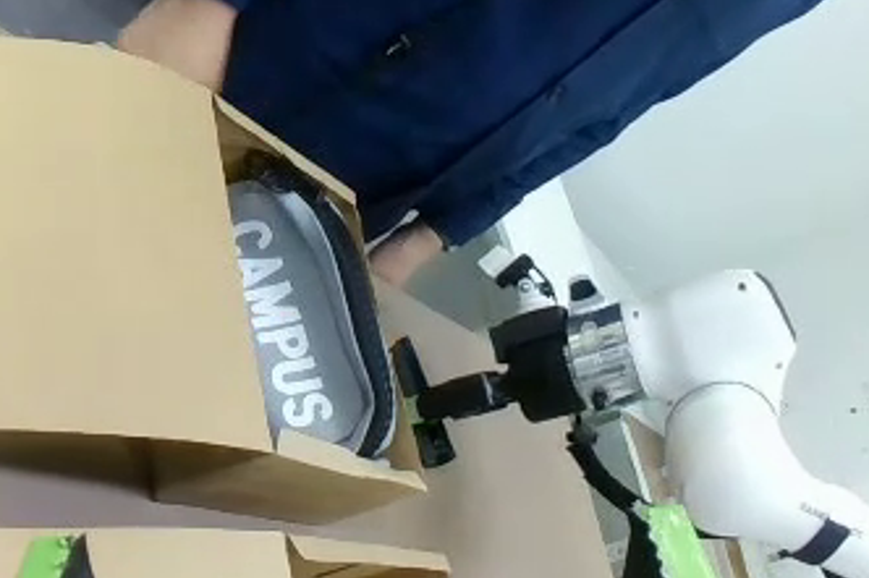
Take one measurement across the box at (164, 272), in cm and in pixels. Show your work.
Physical size ≈ 24.2 cm
Edge pixels: (154, 493), (174, 75)
Size in the image = sqrt((174 - 154)^2 + (493 - 75)^2) = 418 px
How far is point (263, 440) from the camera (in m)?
0.477
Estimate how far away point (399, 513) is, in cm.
75.0
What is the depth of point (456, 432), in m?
0.923
